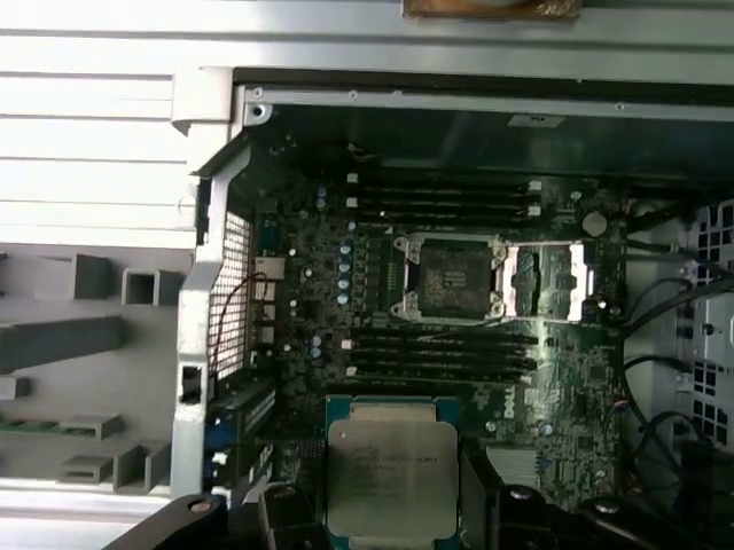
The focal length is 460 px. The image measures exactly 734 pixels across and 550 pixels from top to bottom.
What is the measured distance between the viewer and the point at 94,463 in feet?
1.246

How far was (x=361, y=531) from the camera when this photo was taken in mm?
148

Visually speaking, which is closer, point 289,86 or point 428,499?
point 428,499

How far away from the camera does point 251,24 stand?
0.413m

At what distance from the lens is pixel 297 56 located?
410 mm

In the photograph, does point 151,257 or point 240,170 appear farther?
point 151,257

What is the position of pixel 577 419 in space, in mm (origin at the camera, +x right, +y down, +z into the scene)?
(176, 116, 374)

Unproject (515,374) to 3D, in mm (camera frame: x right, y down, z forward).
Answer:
(124, 78, 375)

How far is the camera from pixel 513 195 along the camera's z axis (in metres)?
0.376

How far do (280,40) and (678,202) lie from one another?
380mm

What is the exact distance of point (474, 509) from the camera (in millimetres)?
127

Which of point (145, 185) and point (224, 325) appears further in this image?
point (145, 185)

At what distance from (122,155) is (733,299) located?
1.617 ft

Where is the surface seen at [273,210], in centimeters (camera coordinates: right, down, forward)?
(-7.6, -5.8, 37.8)

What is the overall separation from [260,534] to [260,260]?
0.888ft

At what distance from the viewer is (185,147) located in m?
0.411

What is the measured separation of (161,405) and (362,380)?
0.593ft

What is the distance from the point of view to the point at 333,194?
0.381m

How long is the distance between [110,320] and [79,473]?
131mm

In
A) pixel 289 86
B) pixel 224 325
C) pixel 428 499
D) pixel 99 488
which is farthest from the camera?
pixel 99 488

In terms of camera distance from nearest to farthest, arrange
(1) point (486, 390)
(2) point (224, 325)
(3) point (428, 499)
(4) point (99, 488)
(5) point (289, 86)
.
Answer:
(3) point (428, 499), (5) point (289, 86), (2) point (224, 325), (1) point (486, 390), (4) point (99, 488)

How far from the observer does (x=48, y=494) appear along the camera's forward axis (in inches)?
15.87

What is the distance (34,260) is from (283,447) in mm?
279
